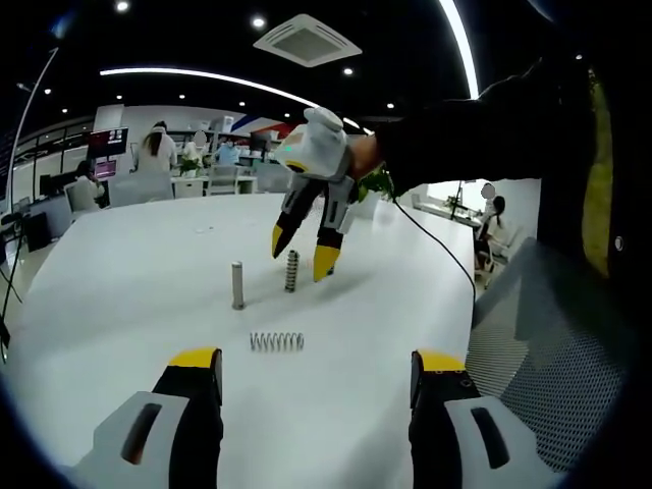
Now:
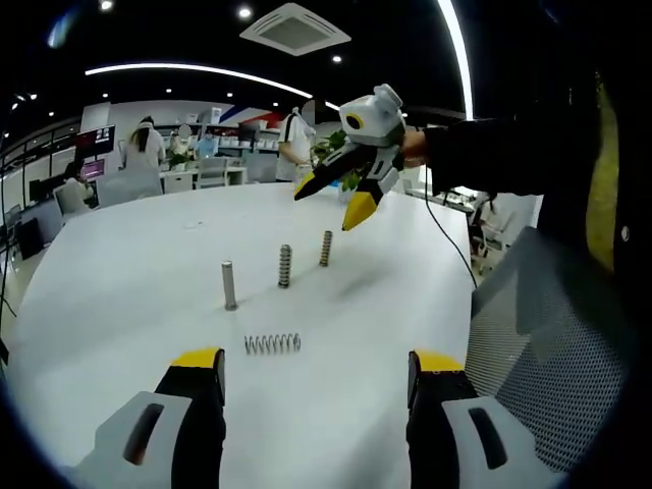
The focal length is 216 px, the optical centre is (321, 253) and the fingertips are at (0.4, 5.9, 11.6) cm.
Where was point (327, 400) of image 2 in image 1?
[327, 397]
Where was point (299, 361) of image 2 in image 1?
[301, 360]
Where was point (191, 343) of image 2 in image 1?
[194, 340]
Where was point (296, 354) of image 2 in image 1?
[299, 353]
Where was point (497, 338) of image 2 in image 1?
[497, 346]
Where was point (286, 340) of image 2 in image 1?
[290, 339]
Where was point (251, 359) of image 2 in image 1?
[255, 356]
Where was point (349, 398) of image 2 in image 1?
[350, 397]
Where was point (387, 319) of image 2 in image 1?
[389, 323]
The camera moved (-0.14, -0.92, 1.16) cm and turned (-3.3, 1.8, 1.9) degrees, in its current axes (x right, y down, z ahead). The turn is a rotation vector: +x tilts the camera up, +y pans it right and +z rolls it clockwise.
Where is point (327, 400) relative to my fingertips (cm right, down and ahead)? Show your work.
Same point in image 1: (327, 397)
Lens distortion: too large to triangulate
Estimated depth ~ 14.1 cm
Right of the camera ~ 0.5 cm
Down from the camera ~ 11.6 cm
From the fingertips = (right, down, depth) - fingertips = (0.5, 11.6, 14.1) - (0.4, 5.9, 11.6) = (0.1, 5.7, 2.5) cm
Between the fingers? no
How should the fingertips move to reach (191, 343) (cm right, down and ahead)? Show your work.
Same point in image 1: (194, 340)
Lens distortion: too large to triangulate
Estimated depth ~ 16.7 cm
Right of the camera ~ -12.5 cm
Down from the camera ~ 8.7 cm
From the fingertips = (right, down, depth) - fingertips = (-12.5, 8.7, 16.7) - (0.4, 5.9, 11.6) = (-12.9, 2.8, 5.1) cm
Between the fingers? no
